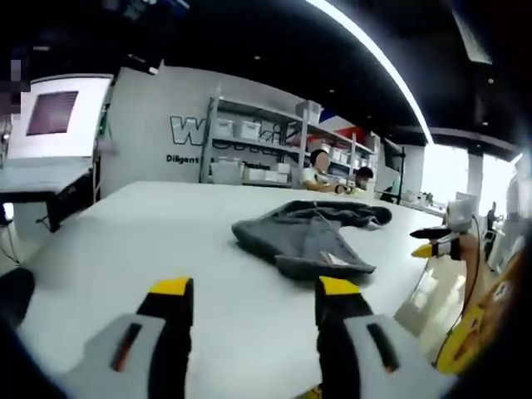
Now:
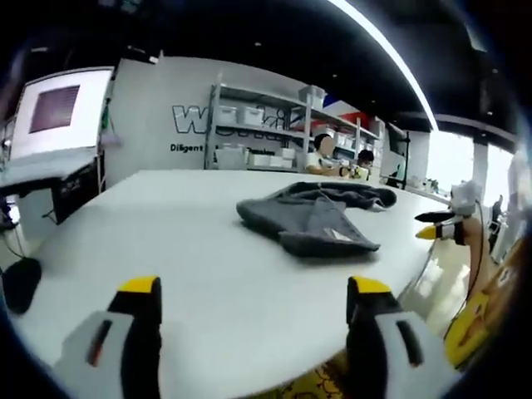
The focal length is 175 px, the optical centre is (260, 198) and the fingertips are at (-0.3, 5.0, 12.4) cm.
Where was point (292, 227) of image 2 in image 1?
[288, 251]
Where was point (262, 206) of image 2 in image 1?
[257, 227]
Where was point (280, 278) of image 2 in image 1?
[275, 300]
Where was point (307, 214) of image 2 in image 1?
[303, 234]
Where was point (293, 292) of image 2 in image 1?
[289, 316]
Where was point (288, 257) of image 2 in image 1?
[283, 280]
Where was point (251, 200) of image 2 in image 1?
[247, 221]
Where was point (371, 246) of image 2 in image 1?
[368, 269]
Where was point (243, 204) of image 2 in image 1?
[238, 224]
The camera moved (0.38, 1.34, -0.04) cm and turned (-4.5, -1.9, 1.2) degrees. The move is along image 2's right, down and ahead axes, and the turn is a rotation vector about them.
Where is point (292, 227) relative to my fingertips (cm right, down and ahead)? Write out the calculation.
Match in image 1: (288, 251)
Lens distortion: small
Corrected for the turn = (288, 251) rotated by (4.5, 1.9, -1.2) degrees = (294, 236)
Shift in y = 236 - 227 = 9 px, too small to triangulate
Depth: about 27.6 cm
Right of the camera: about 5.2 cm
Down from the camera: about 4.6 cm
From the fingertips = (right, down, depth) - fingertips = (5.2, 4.6, 27.6) - (-0.3, 5.0, 12.4) = (5.5, -0.4, 15.2) cm
Between the fingers? no
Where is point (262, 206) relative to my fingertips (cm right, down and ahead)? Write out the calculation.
Match in image 1: (257, 227)
Lens distortion: small
Corrected for the turn = (257, 227) rotated by (4.5, 1.9, -1.2) degrees = (263, 213)
Shift in y = 213 - 206 = 7 px, too small to triangulate
Depth: about 34.1 cm
Right of the camera = (x - centre x) * depth / focal length = (262 - 260) * 34.1 / 175 = 0.4 cm
Down from the camera = (y - centre y) * depth / focal length = (206 - 198) * 34.1 / 175 = 1.6 cm
From the fingertips = (right, down, depth) - fingertips = (0.4, 1.6, 34.1) - (-0.3, 5.0, 12.4) = (0.7, -3.4, 21.7) cm
Between the fingers? no
